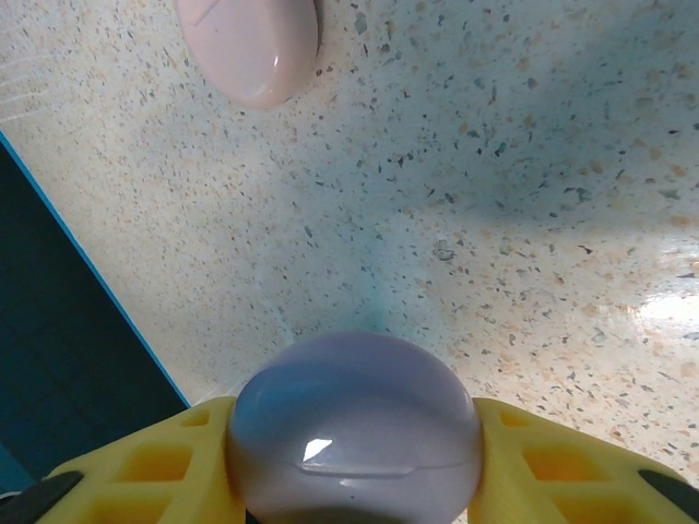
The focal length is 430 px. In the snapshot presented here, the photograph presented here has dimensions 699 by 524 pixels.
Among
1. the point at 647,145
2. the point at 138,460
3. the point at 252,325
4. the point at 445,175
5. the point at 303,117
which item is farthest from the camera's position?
the point at 252,325

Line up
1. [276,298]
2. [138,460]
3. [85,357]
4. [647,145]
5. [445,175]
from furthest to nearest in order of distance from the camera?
[85,357] > [276,298] > [445,175] > [647,145] > [138,460]

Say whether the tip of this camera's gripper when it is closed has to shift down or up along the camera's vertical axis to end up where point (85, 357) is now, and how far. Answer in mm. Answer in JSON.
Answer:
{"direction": "down", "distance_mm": 80}

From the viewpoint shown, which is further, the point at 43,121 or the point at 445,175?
the point at 43,121

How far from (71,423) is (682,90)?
63.9 centimetres

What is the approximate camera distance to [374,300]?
0.582ft

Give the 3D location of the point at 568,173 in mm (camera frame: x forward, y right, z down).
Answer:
(102, 52, -22)

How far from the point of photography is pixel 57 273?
1.690 ft

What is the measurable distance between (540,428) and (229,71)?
0.12 meters

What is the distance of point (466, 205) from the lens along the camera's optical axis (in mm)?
125

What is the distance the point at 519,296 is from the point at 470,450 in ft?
0.23

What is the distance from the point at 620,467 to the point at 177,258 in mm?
284

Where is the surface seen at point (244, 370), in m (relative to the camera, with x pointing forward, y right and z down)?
(0.329, -0.082, 0.080)

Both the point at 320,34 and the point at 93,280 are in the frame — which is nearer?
the point at 320,34

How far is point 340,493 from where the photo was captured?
69 millimetres

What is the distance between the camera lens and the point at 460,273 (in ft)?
0.46

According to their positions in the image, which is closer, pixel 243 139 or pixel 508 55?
pixel 508 55

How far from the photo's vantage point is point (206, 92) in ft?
0.58

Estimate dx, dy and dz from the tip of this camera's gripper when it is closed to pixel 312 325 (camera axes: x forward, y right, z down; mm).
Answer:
(129, -21, -4)

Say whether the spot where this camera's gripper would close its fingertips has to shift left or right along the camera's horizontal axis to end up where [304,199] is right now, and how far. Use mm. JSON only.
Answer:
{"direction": "left", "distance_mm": 20}

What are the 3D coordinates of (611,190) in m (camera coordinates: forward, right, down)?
(0.098, 0.060, -0.018)

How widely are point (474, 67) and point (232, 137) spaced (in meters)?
0.11

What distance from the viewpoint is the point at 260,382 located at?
0.07 m

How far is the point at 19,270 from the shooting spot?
19.28 inches

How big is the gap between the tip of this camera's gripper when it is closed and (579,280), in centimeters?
7.1

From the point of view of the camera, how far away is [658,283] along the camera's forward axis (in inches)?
4.01

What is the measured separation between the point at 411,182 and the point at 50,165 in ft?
1.24
